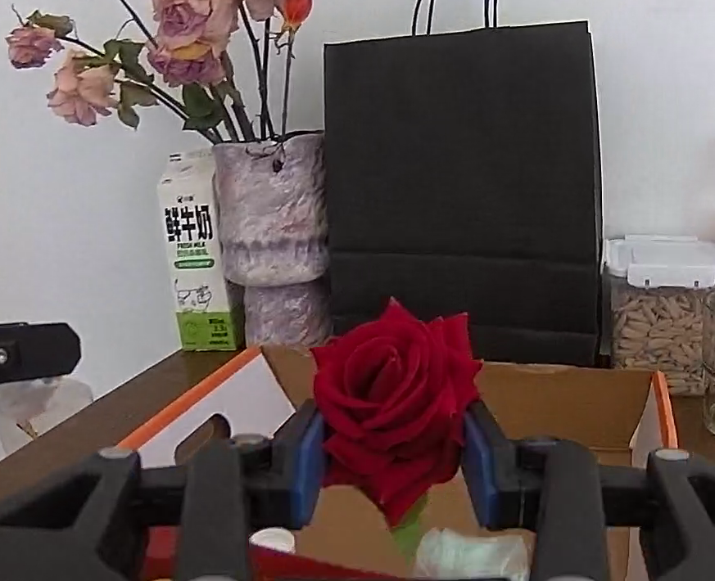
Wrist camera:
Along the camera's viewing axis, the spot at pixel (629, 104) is 532 mm out.
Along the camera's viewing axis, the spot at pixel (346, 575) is 254 mm out.
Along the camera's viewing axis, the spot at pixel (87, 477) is 84 mm out.
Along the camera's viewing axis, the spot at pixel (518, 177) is 491 mm out.
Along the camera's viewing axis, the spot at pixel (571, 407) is 429 mm out.
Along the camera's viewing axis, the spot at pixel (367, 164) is 552 mm out.
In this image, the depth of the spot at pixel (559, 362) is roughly 517 mm.
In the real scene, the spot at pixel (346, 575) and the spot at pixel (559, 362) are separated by 328 mm, point to point.
